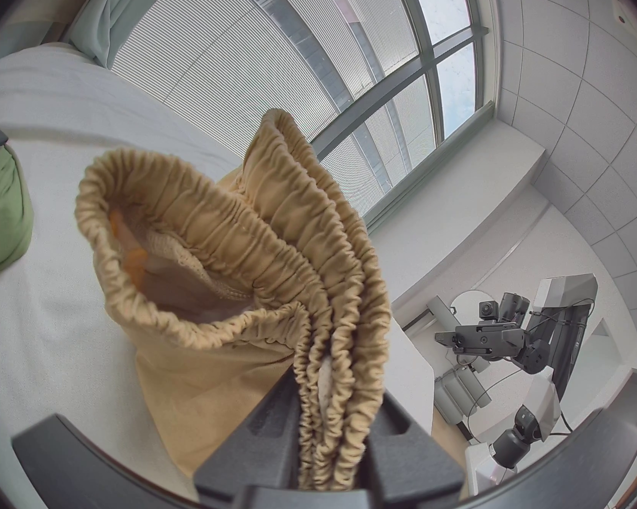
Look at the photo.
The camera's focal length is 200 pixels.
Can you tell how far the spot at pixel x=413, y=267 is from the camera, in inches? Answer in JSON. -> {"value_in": 74.3}
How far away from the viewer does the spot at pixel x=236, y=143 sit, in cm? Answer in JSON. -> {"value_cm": 104.8}
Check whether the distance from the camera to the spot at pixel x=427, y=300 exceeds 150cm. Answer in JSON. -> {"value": true}
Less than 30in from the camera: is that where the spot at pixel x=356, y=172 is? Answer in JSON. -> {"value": false}
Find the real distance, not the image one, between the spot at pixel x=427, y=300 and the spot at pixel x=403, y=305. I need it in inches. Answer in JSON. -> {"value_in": 12.9}
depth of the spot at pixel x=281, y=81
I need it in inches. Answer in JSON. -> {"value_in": 35.1}
